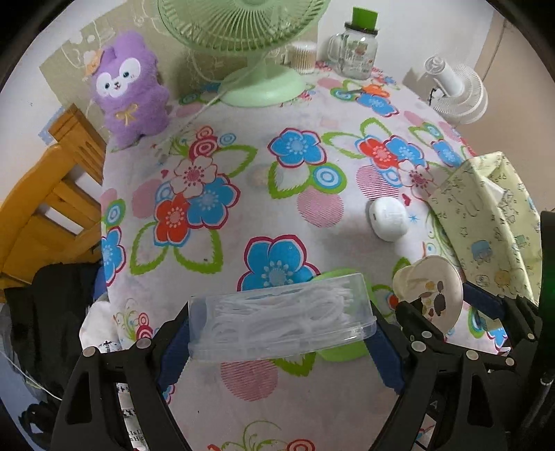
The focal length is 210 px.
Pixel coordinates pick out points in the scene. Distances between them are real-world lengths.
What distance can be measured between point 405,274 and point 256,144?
252mm

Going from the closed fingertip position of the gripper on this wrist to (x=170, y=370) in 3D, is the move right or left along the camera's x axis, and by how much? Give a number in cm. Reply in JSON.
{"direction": "left", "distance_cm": 4.3}

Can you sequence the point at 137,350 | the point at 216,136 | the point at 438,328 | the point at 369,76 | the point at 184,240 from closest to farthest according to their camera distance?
the point at 137,350
the point at 438,328
the point at 184,240
the point at 216,136
the point at 369,76

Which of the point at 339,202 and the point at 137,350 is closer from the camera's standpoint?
the point at 137,350

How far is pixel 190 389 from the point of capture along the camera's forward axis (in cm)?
17.3

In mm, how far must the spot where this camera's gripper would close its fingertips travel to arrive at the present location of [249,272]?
93

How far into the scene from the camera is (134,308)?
20.4 centimetres

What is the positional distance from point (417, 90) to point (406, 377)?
1.075 meters

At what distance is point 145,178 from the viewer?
27.1 cm

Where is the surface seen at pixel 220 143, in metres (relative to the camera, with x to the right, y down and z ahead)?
(-0.090, -0.149, 0.287)

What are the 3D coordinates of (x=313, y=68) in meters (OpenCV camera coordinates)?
(0.076, -0.399, 0.363)

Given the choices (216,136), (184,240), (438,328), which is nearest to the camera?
(438,328)

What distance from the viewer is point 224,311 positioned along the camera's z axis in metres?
0.094

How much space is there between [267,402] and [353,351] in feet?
0.329

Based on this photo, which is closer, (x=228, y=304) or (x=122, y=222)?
(x=228, y=304)

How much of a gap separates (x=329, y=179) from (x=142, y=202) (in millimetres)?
259

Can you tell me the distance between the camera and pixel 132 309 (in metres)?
0.203

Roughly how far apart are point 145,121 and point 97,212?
34.3cm

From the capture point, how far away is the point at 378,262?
216 mm

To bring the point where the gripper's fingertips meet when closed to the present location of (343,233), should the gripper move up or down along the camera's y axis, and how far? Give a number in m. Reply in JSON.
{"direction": "up", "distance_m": 0.044}

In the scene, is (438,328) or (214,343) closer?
(214,343)

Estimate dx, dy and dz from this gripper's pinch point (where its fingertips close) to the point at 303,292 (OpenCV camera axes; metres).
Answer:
(0.011, -0.011, -0.033)

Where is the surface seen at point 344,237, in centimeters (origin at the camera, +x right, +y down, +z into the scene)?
(7.1, -0.5, 22.8)

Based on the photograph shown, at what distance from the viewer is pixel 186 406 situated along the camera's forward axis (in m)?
0.165

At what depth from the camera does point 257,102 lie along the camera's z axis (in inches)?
12.32

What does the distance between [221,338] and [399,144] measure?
0.356 metres

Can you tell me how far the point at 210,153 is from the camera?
11.01 inches
